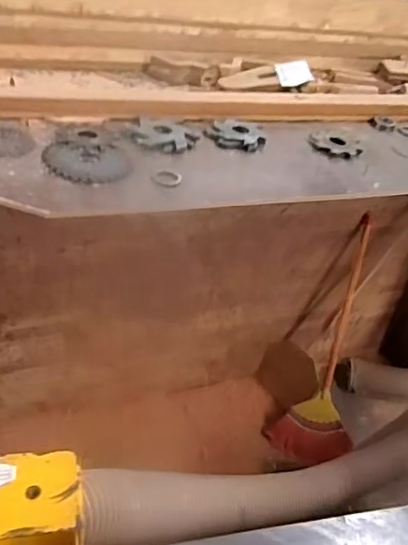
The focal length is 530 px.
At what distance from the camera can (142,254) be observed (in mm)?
1679

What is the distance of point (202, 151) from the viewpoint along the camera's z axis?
977 millimetres

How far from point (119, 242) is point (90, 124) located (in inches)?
26.05

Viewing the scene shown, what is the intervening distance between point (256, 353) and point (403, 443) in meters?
0.712

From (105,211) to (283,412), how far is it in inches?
58.52

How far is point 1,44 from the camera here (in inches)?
43.60

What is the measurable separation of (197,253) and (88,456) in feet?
3.065

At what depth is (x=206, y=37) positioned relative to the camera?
126.0 cm

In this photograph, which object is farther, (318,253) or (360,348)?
(360,348)

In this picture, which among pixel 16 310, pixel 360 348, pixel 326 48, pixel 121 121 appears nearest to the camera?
pixel 121 121

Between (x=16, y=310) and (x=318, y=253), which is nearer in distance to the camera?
(x=16, y=310)

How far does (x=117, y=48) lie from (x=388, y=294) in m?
1.610

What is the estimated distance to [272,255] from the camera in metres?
1.911

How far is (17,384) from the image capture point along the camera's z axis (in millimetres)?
1798

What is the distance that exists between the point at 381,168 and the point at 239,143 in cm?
28.8

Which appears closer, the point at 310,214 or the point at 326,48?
the point at 326,48

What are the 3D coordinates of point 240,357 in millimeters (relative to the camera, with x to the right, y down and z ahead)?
(139, 325, 2022)

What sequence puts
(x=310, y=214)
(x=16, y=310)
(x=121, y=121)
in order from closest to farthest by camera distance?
(x=121, y=121)
(x=16, y=310)
(x=310, y=214)

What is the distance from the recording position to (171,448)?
2.113 metres

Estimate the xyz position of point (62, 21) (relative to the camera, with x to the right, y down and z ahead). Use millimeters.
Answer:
(-296, -524, 1116)

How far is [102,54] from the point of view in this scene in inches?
46.14

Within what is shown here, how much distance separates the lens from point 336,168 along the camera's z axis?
103.4 centimetres

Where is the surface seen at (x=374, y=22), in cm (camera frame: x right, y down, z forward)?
(44.9, -65.5, 142.7)
